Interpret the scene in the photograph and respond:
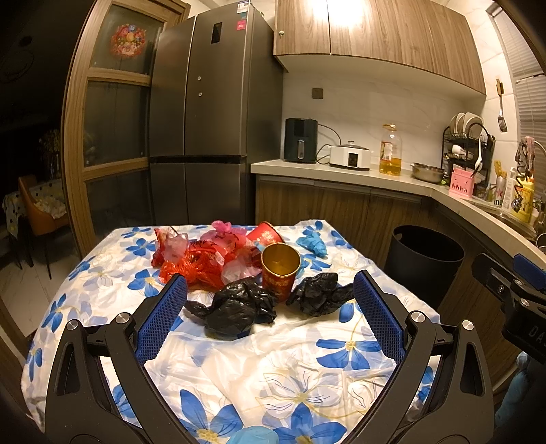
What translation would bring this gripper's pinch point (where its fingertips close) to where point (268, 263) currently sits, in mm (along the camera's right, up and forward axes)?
(-3, -44, 220)

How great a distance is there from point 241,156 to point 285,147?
0.448 metres

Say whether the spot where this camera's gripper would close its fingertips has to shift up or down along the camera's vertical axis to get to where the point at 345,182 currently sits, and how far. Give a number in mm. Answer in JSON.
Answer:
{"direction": "up", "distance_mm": 207}

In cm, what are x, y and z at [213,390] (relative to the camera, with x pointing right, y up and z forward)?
(-6.6, -20.1, 17.2)

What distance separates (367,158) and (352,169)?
0.456 feet

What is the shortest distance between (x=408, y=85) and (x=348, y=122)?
0.627 meters

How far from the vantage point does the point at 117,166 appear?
999 mm

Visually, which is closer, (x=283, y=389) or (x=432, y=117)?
(x=283, y=389)

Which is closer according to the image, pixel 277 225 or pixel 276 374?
pixel 276 374

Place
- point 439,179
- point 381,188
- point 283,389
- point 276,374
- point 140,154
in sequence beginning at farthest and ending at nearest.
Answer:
point 140,154, point 439,179, point 381,188, point 276,374, point 283,389

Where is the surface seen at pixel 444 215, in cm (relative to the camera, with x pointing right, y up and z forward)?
(78.5, 1.0, 69.4)

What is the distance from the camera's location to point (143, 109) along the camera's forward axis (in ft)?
3.651

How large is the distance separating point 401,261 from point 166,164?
49.87 inches

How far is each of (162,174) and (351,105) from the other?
140.3 cm

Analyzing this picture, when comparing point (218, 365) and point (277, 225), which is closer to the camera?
point (218, 365)

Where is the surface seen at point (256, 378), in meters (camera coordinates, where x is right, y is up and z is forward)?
(-0.018, -0.199, 0.201)

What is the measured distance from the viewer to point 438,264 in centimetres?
32.9

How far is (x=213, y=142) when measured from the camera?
99.1 cm

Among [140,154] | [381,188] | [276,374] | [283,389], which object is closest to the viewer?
[283,389]

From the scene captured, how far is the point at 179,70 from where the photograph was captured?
0.913m

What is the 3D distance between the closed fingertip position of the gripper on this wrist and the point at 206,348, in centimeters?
19.1

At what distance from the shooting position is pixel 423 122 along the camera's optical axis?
3.760 feet

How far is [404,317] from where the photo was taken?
67 millimetres

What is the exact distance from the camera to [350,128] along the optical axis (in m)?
1.360

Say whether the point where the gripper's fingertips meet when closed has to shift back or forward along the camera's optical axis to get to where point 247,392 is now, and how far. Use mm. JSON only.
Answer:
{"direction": "forward", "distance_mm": 49}

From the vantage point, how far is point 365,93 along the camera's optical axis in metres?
1.235

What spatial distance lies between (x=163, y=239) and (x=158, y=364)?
24.7 centimetres
